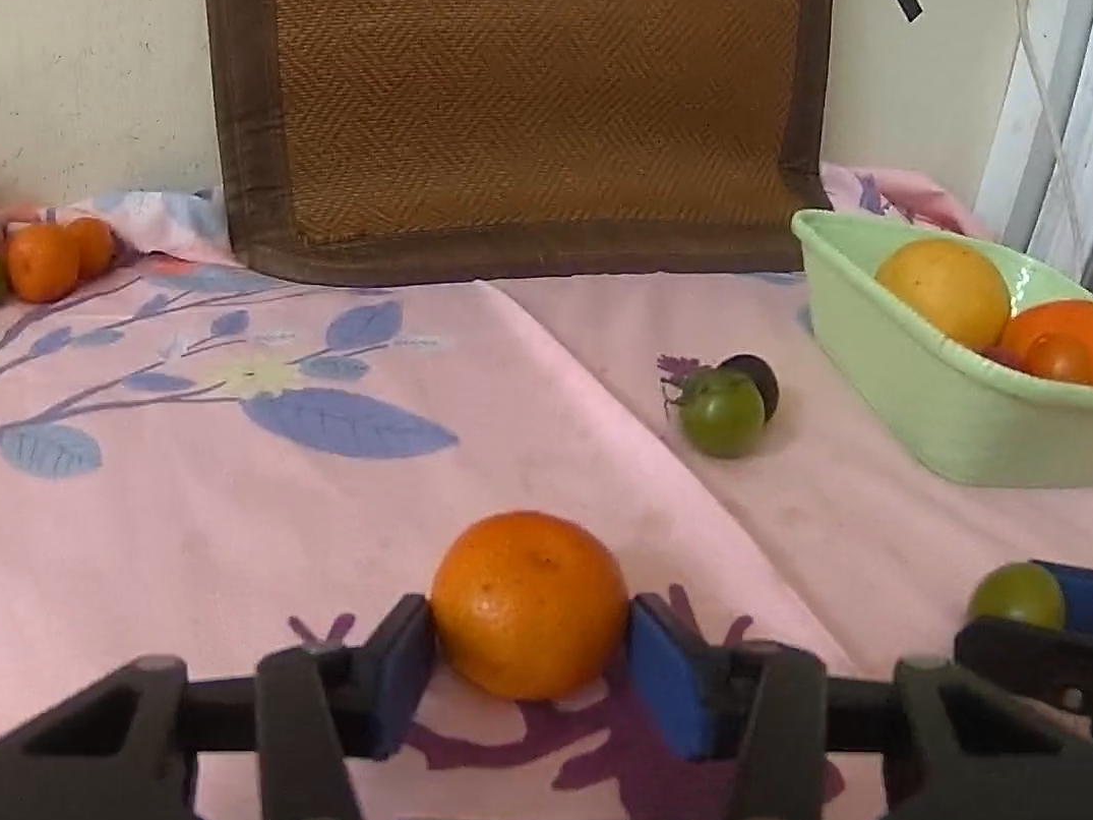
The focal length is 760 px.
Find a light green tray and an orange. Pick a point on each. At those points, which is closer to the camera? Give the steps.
Light green tray: pixel (971, 418), depth ~ 22.8 cm
Orange: pixel (531, 597), depth ~ 13.8 cm
Comparison: 13.8 < 22.8
Answer: orange
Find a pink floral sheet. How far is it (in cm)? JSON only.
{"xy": [208, 464], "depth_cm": 21.0}
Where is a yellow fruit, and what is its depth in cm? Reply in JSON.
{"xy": [937, 276], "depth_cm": 27.5}
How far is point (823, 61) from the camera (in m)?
0.451
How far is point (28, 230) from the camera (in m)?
0.288
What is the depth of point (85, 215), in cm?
33.9
